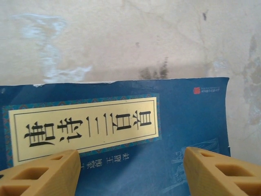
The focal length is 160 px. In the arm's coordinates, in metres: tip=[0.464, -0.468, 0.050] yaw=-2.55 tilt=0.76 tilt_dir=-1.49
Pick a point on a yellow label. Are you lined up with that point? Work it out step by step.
Yellow label: at (83, 124)
Going straight down, the gripper lands at: (122, 153)
Error right in the image ≈ -0.027 m
Error up in the image ≈ 0.018 m
Image right, in the arm's axes = (cos(yaw), sin(yaw)) = (cos(-2.55), sin(-2.55)) = (-0.830, -0.558)
Image up, in the arm's axes = (-sin(yaw), cos(yaw)) = (0.558, -0.830)
Move = error right × image right + error up × image up = -0.027 × (-0.830, -0.558) + 0.018 × (0.558, -0.830) = (0.032, 0.000) m
Goal = tip + move = (0.464, -0.468) + (0.032, 0.000) = (0.496, -0.468) m
Distance to move = √(0.032² + 0.000²) = 0.032 m
Lined up (within 0.02 m)? 0.032 ≥ 0.02, so no
